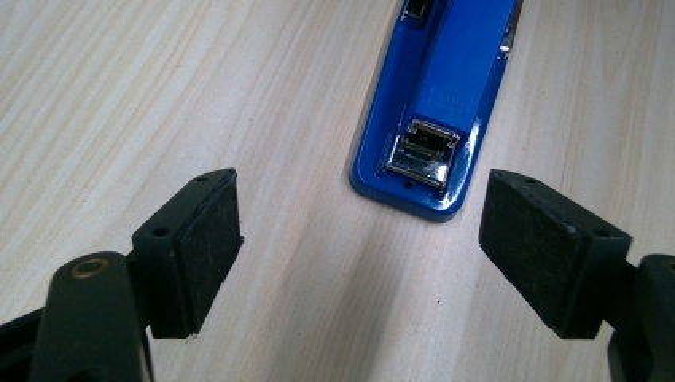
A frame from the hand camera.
[request] Is the point at [215, 228] in front of the point at [339, 142], as seen from the camera?
[reply] Yes.
[request] How far does the chrome plate located at [422, 148] lie from the point of view of this shot? Tell me briefly.
[reply] It's 13.8 centimeters away.
[request] How much farther off is the point at [214, 323] than the point at [137, 333]? Tell me briefly.
[reply] Something like 7.9 centimeters.
[request] Which one is closer up, the point at [389, 69] or the point at [140, 244]? Tell me briefly.
[reply] The point at [140, 244], I think.
[request] What's the camera depth reading for the point at [89, 347]? Tell me briefly.
[reply] The point at [89, 347] sits about 4.9 centimeters away.
